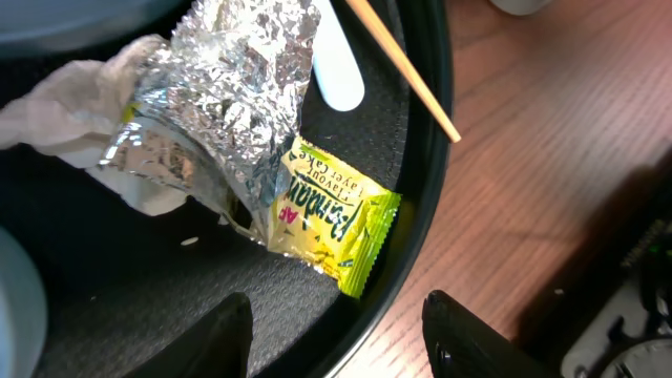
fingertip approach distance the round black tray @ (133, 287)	39 millimeters.
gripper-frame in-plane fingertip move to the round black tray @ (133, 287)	85 millimeters left and 28 millimeters down.
